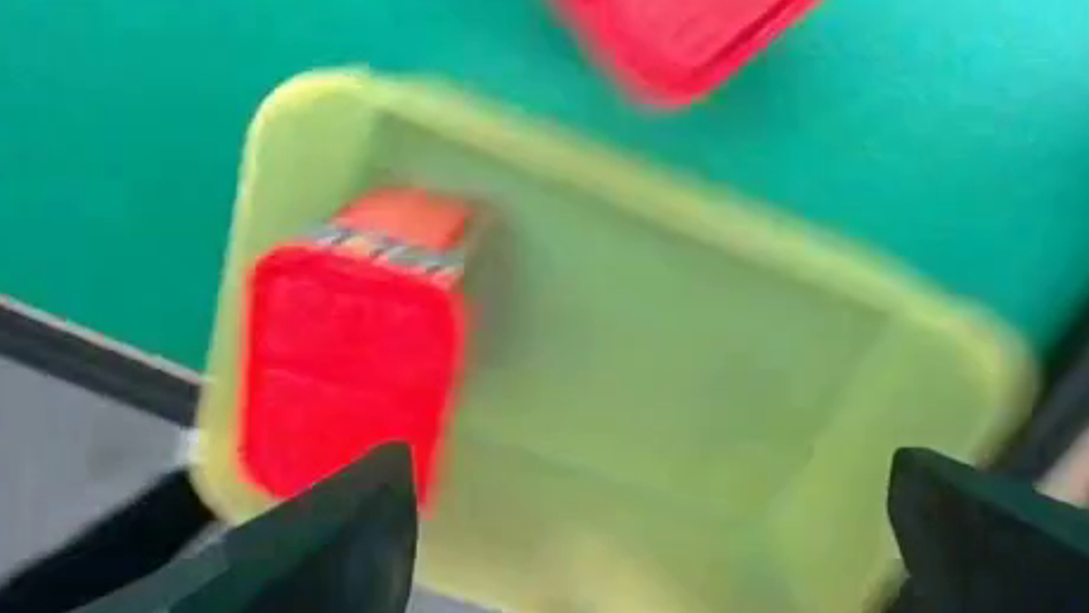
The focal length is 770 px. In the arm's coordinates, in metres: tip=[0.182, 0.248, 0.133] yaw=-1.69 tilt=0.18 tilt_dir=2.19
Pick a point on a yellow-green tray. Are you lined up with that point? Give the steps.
Yellow-green tray: at (768, 460)
Spot straight below the gripper: (682, 207)
Offset right in the picture ≈ 0.035 m
Offset up in the picture ≈ -0.087 m
Picture right, in the arm's axes = (cos(yaw), sin(yaw)) = (cos(-1.69), sin(-1.69)) = (-0.119, -0.993)
Picture up, in the arm's axes = (-sin(yaw), cos(yaw)) = (0.993, -0.119)
Move = offset right × picture right + offset up × picture up = 0.035 × (-0.119, -0.993) + (-0.087) × (0.993, -0.119) = (-0.091, -0.024) m
Goal = tip + move = (0.182, 0.248) + (-0.091, -0.024) = (0.091, 0.224) m
Distance to move = √((-0.091)² + (-0.024)²) = 0.094 m
Lined up (within 0.02 m)? 0.094 ≥ 0.02, so no
